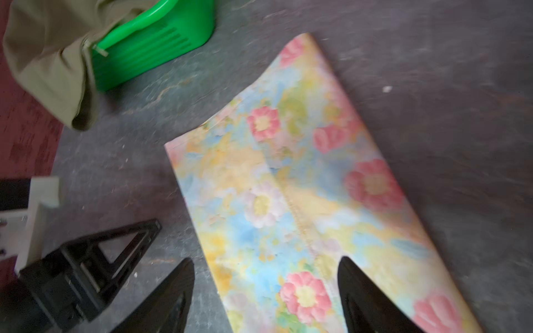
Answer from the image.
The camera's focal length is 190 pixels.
(1) Which vertical way does the arm shift, in its camera's picture, to aim straight at the bright green perforated plastic basket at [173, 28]?
Solution: up
(2) Is the fingertip distance to the cloth at [295, 198] shorter than 70 millimeters? Return a boolean.
Solution: False
(3) fingertips to the bright green perforated plastic basket, forward component along the gripper's axis only? Report lengths in mm. Just the number.
Solution: 256
